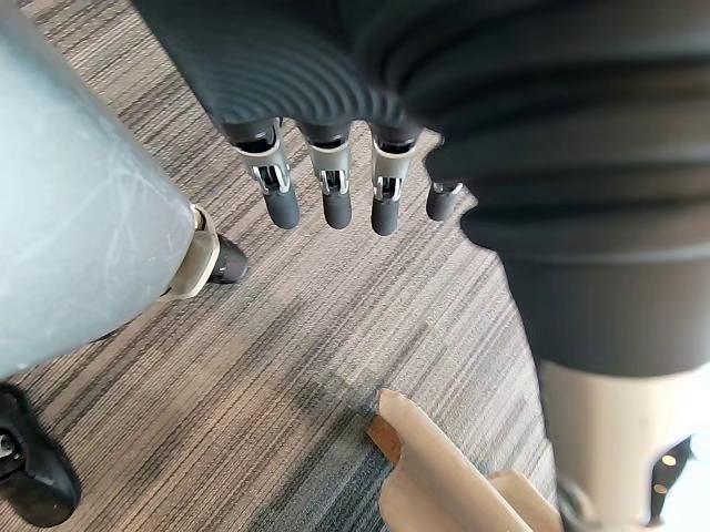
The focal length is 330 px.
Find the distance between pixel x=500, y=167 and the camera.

approximately 5.8 centimetres

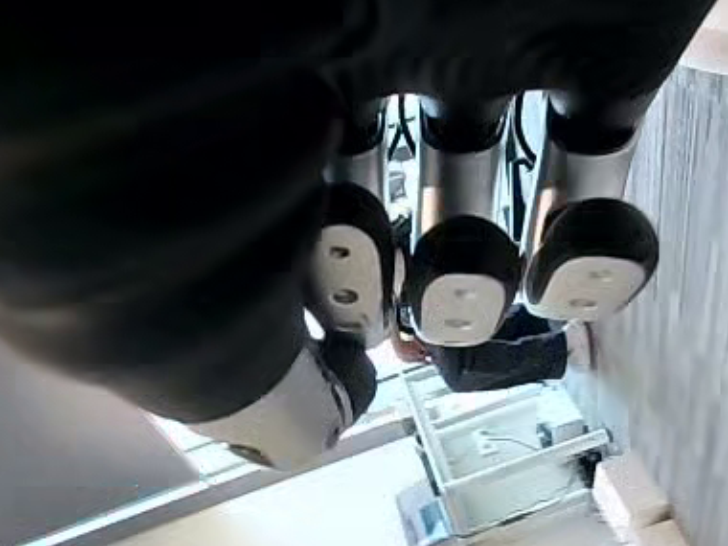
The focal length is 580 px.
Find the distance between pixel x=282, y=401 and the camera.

approximately 9.4 centimetres

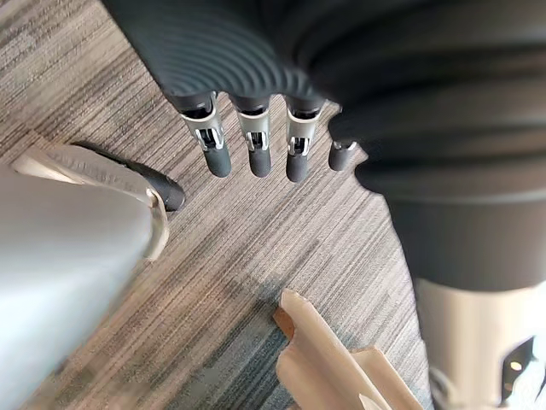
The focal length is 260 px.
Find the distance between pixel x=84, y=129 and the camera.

approximately 46.9 centimetres

